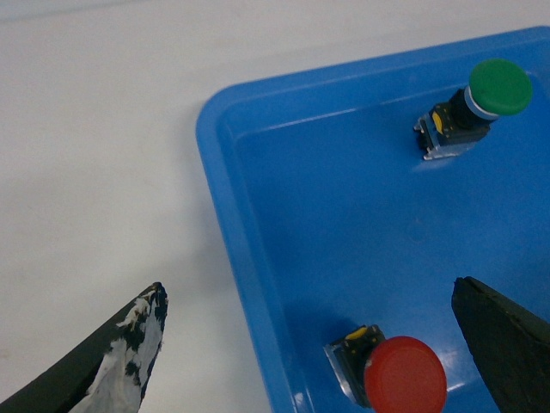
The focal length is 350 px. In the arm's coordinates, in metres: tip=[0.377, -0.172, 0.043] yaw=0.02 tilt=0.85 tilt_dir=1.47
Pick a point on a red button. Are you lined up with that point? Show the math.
Red button: pixel (405, 375)
Where the gripper would land, going straight down: (275, 312)
Gap right in the picture ~ 0.052 m
Gap up in the picture ~ -0.031 m
Picture right, in the arm's axes = (cos(yaw), sin(yaw)) = (cos(0.02), sin(0.02)) = (1.000, 0.020)
Picture up, in the arm's axes = (-sin(yaw), cos(yaw)) = (-0.020, 1.000)
Move = gap right * picture right + gap up * picture up = 0.052 * (1.000, 0.020) + (-0.031) * (-0.020, 1.000) = (0.053, -0.030) m
Target = tip + move = (0.377, -0.172) + (0.053, -0.030) = (0.430, -0.202) m
Length of the move = sqrt(0.053**2 + (-0.030)**2) = 0.061 m
Lined up (within 0.02 m)? 0.061 >= 0.02, so no
